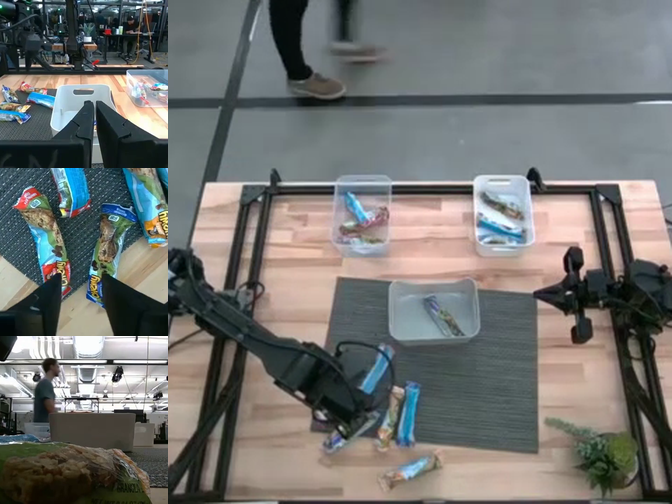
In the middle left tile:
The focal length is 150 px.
How far to go forward till I'm level with the blue bar located at [108, 248]? Answer: About 6.4 centimeters
Could you work out how far sideways the hand must move to line up with the blue bar located at [108, 248]? Answer: 3.5 centimeters to the right
In the eye-in-hand camera, how far vertically is the blue bar located at [108, 248] from the gripper's approach line? Answer: 0.3 centimeters up
